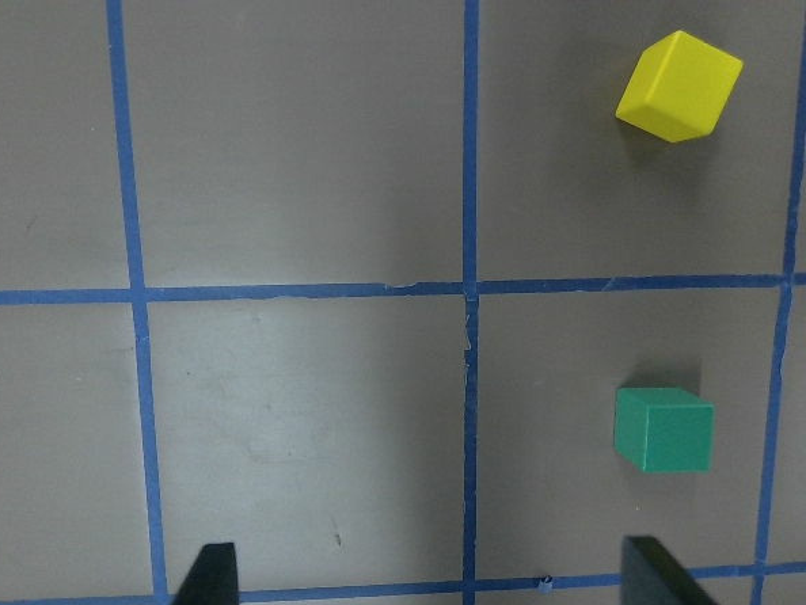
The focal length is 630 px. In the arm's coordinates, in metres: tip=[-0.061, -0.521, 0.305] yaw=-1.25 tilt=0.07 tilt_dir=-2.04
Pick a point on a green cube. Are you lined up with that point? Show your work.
Green cube: at (664, 429)
Where the gripper would land: (370, 339)
Error right in the image ≈ 0.201 m
Error up in the image ≈ -0.058 m
Image right, in the arm's axes = (cos(yaw), sin(yaw)) = (cos(-1.25), sin(-1.25)) = (0.315, -0.949)
Image up, in the arm's axes = (-sin(yaw), cos(yaw)) = (0.949, 0.315)
Move = error right × image right + error up × image up = 0.201 × (0.315, -0.949) + (-0.058) × (0.949, 0.315) = (0.008, -0.209) m
Target = tip + move = (-0.061, -0.521) + (0.008, -0.209) = (-0.053, -0.730) m
Distance to move = √(0.008² + (-0.209)²) = 0.209 m
Lined up (within 0.02 m)? 0.209 ≥ 0.02, so no
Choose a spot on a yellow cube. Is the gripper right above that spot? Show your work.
Yellow cube: at (680, 88)
Where the gripper would land: (370, 339)
Error right in the image ≈ 0.197 m
Error up in the image ≈ 0.168 m
Image right, in the arm's axes = (cos(yaw), sin(yaw)) = (cos(-1.25), sin(-1.25)) = (0.315, -0.949)
Image up, in the arm's axes = (-sin(yaw), cos(yaw)) = (0.949, 0.315)
Move = error right × image right + error up × image up = 0.197 × (0.315, -0.949) + 0.168 × (0.949, 0.315) = (0.221, -0.134) m
Target = tip + move = (-0.061, -0.521) + (0.221, -0.134) = (0.160, -0.655) m
Distance to move = √(0.221² + (-0.134)²) = 0.258 m
Lined up (within 0.02 m)? 0.258 ≥ 0.02, so no
